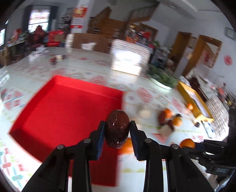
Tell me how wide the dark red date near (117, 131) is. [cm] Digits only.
3.0
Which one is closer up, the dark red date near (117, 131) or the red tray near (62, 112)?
dark red date
